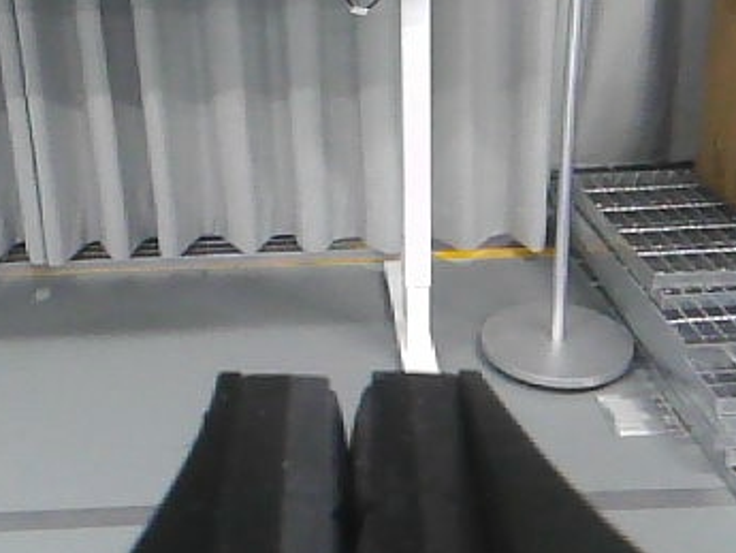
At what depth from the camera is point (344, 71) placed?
215.1 centimetres

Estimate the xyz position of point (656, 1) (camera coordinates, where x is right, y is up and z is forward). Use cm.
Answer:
(62.1, 59.3, 225.0)

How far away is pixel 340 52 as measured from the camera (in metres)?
2.133

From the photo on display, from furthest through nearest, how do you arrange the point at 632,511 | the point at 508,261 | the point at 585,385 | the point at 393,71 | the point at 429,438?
1. the point at 508,261
2. the point at 393,71
3. the point at 585,385
4. the point at 632,511
5. the point at 429,438

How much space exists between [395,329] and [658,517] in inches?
25.76

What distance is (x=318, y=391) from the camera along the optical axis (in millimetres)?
114

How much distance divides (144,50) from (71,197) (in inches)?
14.65

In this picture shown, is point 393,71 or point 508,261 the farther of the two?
point 508,261

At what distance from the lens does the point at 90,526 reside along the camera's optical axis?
155.4cm

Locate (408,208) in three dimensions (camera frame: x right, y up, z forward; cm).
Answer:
(6.9, 11.5, 179.1)

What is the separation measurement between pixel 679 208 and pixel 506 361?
1.567 feet

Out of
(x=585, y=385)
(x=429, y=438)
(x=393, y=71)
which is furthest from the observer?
(x=393, y=71)

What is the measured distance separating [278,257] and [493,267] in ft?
1.520

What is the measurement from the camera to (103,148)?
2.149 m

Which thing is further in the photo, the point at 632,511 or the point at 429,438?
the point at 632,511

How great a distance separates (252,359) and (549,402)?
52.0 centimetres

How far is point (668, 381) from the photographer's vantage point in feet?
5.914

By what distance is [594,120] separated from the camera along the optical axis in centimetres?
237.5

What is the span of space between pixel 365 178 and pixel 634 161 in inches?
25.83

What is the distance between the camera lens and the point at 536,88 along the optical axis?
84.53 inches

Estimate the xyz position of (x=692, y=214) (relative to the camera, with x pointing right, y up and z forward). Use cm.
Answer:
(61.2, 11.8, 201.5)

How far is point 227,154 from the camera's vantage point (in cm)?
219.1

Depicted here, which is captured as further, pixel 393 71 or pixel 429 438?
pixel 393 71
